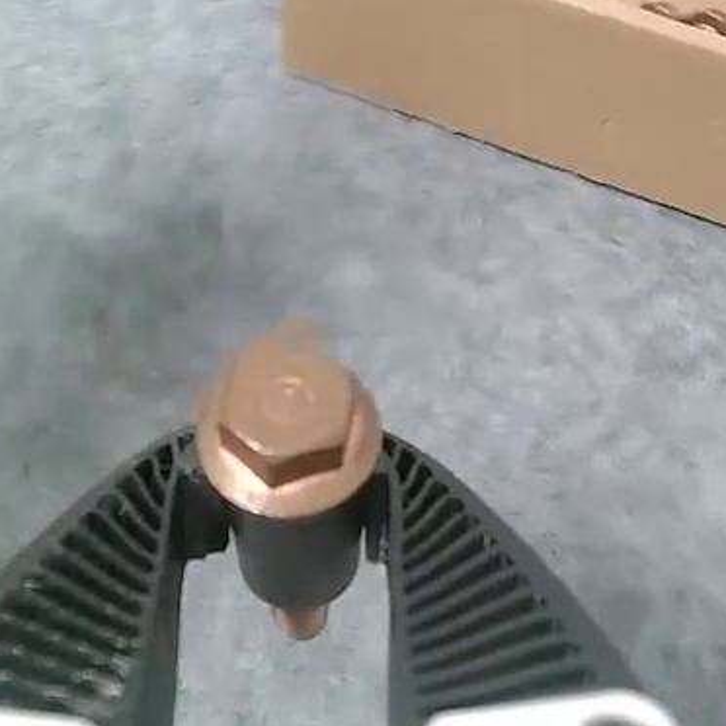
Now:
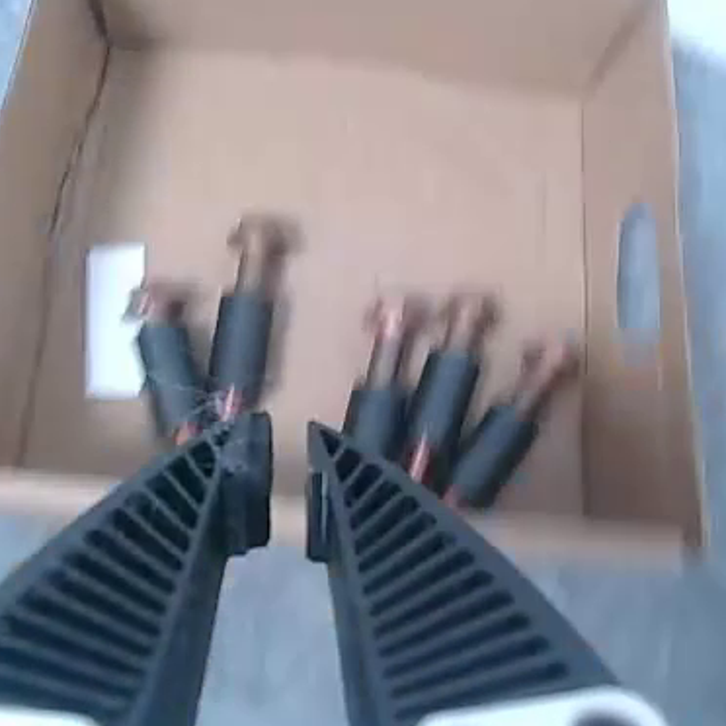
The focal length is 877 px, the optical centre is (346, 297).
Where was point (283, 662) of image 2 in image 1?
[506, 255]
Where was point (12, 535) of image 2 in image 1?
[278, 133]
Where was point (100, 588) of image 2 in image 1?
on the gripper
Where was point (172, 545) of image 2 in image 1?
on the gripper
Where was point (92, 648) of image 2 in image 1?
on the gripper
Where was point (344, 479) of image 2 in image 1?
on the gripper
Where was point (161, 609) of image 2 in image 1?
on the gripper
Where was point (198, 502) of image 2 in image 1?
on the gripper
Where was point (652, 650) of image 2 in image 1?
out of view
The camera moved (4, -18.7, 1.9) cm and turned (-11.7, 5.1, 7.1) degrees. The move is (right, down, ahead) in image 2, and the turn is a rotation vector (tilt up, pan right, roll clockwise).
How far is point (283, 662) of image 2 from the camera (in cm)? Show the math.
Same point in image 1: (506, 255)
Lens distortion: small
Corrected for the turn = (506, 255) rotated by (11.7, -5.1, -7.1) degrees = (413, 58)
Disparity in y = 58 - 662 = -604 px
Pixels from centre = 58 - 297 = -239 px
Depth = (focal length * move down - pixels from centre * move ahead) / disparity = (877 * (-18.7) - (-239) * 1.9) / (-604) = (-16399.9 - (-454.1)) / (-604) = -15945.8 / (-604) = 26.4 cm
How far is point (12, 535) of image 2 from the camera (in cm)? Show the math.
Same point in image 1: (278, 133)
Lens distortion: small
Corrected for the turn = (278, 133) rotated by (11.7, -5.1, -7.1) degrees = (159, -50)
Disparity in y = -50 - 535 = -585 px
Pixels from centre = -50 - 297 = -347 px
Depth = (focal length * move down - pixels from centre * move ahead) / disparity = (877 * (-18.7) - (-347) * 1.9) / (-585) = (-16399.9 - (-659.3)) / (-585) = -15740.6 / (-585) = 26.9 cm
